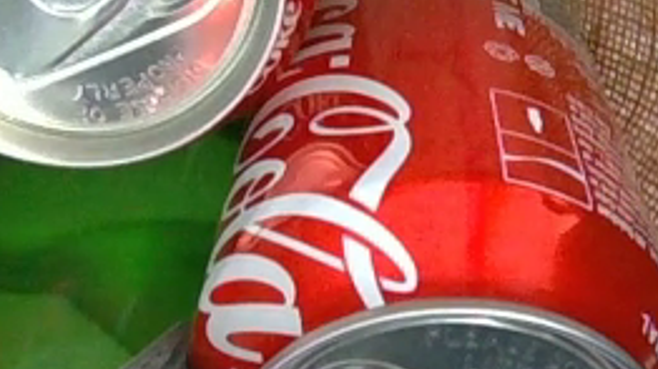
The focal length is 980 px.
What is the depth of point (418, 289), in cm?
10.5
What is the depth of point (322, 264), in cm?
10.8
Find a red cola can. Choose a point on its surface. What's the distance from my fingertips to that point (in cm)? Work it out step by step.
Where the fingertips would meet: at (444, 336), depth ≈ 14.9 cm
Red cola can: at (435, 362), depth ≈ 10.8 cm
Ahead = object depth - fingertip depth = 10.8 - 14.9 = -4.1 cm
Right of the fingertips ≈ 0.0 cm
Down from the fingertips ≈ -0.2 cm
Straight-line distance = sqrt(ahead^2 + right^2 + down^2) = sqrt((-4.1)^2 + 0.0^2 + (-0.2)^2) = 4.1 cm
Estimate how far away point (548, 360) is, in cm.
10.8
